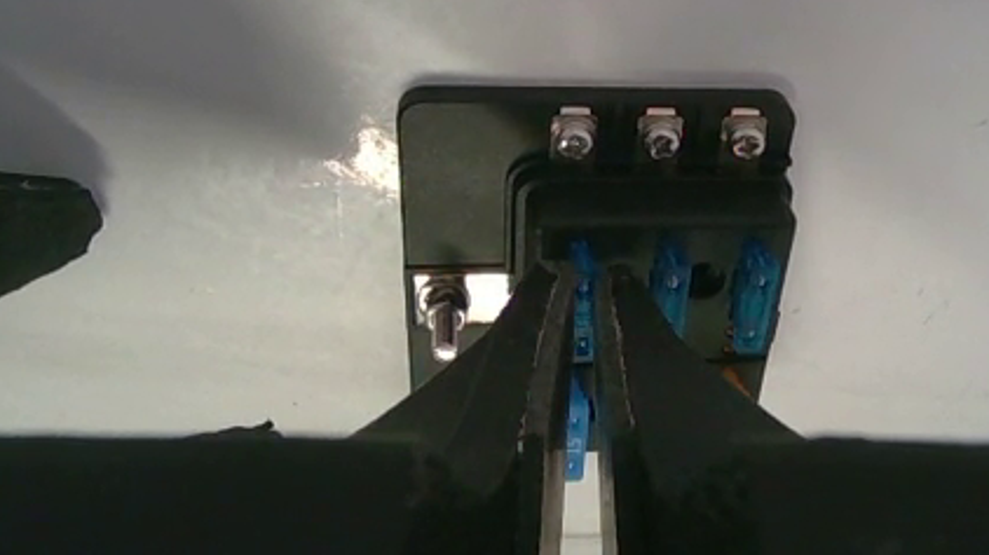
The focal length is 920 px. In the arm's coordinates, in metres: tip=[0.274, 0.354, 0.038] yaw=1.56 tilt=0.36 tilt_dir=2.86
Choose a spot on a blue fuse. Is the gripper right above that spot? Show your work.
Blue fuse: pixel (758, 277)
Going straight down, the gripper lands at: (556, 204)
Offset right in the picture ~ 0.032 m
Offset up in the picture ~ 0.000 m
Picture right, in the arm's axes = (cos(yaw), sin(yaw)) = (cos(1.56), sin(1.56)) = (0.011, 1.000)
Picture up, in the arm's axes = (-sin(yaw), cos(yaw)) = (-1.000, 0.011)
Move = offset right * picture right + offset up * picture up = 0.032 * (0.011, 1.000) + 0.000 * (-1.000, 0.011) = (0.000, 0.032) m
Goal = tip + move = (0.274, 0.354) + (0.000, 0.032) = (0.274, 0.386) m
Length of the move = sqrt(0.000**2 + 0.032**2) = 0.032 m
Lined up (within 0.02 m)? 0.032 >= 0.02, so no
